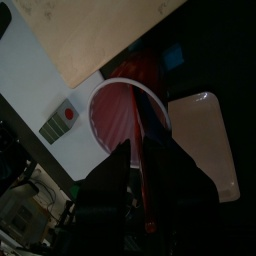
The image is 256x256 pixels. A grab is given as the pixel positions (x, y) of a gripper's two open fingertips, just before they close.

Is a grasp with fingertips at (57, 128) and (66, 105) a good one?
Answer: No

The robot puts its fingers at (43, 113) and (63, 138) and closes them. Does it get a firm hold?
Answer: Yes

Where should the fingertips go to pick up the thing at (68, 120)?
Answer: [[50, 106], [70, 131]]

